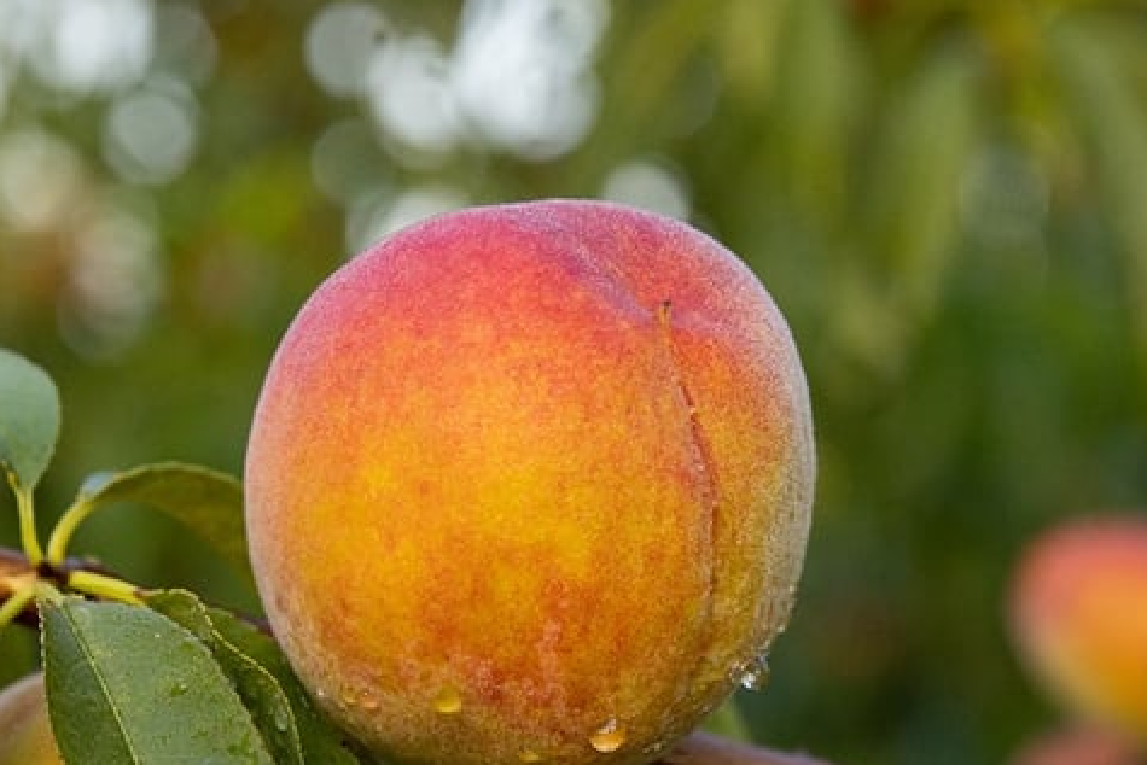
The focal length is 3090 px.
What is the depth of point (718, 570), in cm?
36.3
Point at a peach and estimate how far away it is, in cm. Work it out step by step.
Position in the image: (532, 491)
Edges: (397, 756), (667, 220)
Span in the image = sqrt((667 - 397)^2 + (756 - 220)^2) = 600 px
Physical span ≈ 7.0 cm
Depth = focal length * physical span / span in the image = 3090 * 7.0 / 600 = 36.0 cm
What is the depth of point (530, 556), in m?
0.35
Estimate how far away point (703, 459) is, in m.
0.36
